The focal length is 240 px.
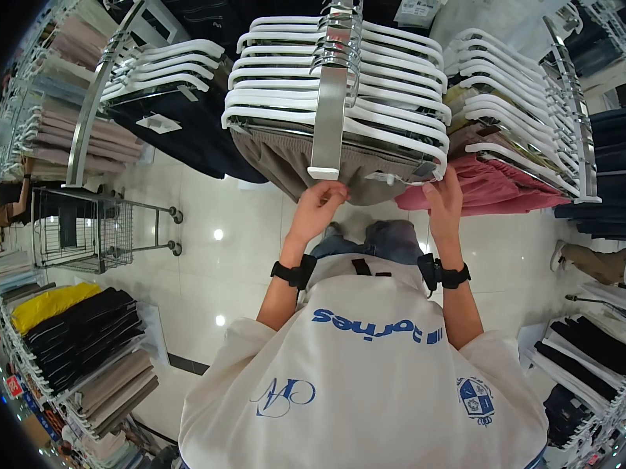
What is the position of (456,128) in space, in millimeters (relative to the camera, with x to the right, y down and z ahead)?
(276, -210, 377)

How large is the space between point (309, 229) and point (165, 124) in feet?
1.425

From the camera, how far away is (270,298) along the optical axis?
0.412m

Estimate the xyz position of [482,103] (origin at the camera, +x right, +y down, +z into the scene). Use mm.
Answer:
(283, -226, 290)

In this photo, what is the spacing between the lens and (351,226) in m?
1.380

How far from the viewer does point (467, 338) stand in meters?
0.335

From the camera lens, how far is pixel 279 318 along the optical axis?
15.72 inches

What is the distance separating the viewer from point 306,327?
0.298 m

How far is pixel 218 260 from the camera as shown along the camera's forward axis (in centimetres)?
159.6

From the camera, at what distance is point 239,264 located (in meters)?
1.590

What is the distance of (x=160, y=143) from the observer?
0.574 metres

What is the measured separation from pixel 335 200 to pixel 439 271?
0.743 feet

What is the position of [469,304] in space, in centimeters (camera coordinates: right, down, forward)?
(27.4, 12.6, 34.8)

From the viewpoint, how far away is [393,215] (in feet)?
4.689

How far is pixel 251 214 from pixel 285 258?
1114mm

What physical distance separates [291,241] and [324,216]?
72 mm
